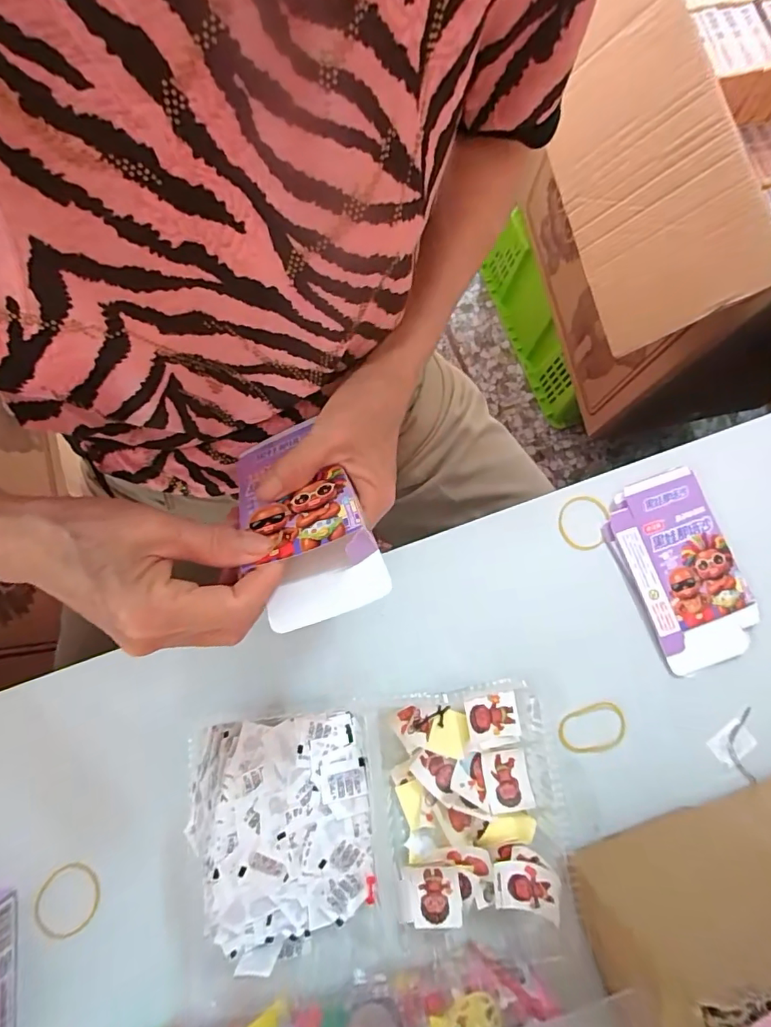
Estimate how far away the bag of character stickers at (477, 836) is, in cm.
34.0
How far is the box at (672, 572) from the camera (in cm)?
39.8
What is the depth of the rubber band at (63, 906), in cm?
34.3
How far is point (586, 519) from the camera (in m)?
0.41
